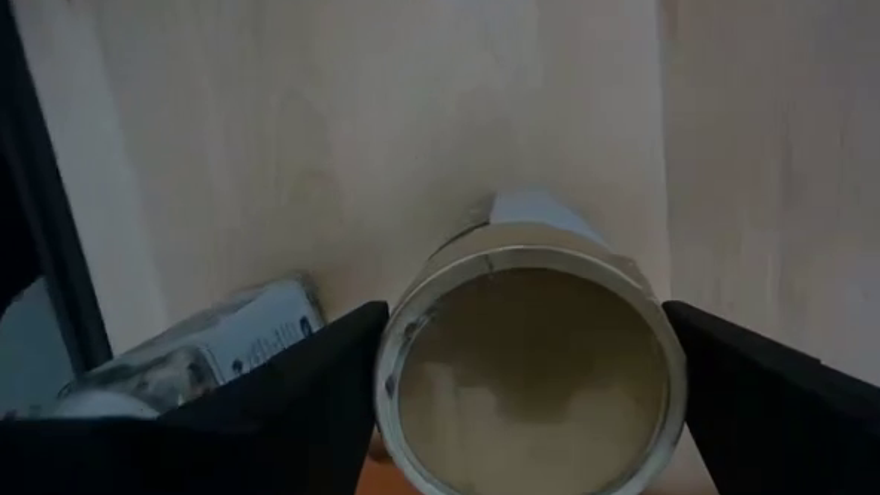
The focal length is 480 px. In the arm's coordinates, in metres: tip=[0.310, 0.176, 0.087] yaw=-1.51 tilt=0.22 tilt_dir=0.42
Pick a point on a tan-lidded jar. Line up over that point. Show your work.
Tan-lidded jar: at (523, 369)
Where the gripper would land: (527, 318)
Offset right in the image ≈ 0.000 m
Offset up in the image ≈ -0.003 m
Image right, in the arm's axes = (cos(yaw), sin(yaw)) = (cos(-1.51), sin(-1.51)) = (0.061, -0.998)
Image up, in the arm's axes = (-sin(yaw), cos(yaw)) = (0.998, 0.061)
Move = offset right × image right + offset up × image up = 0.000 × (0.061, -0.998) + (-0.003) × (0.998, 0.061) = (-0.003, 0.000) m
New position = tip + move = (0.310, 0.176) + (-0.003, 0.000) = (0.307, 0.176) m
Distance to move = √((-0.003)² + 0.000²) = 0.003 m
Lined up already (within 0.02 m)? 0.003 < 0.02, so yes
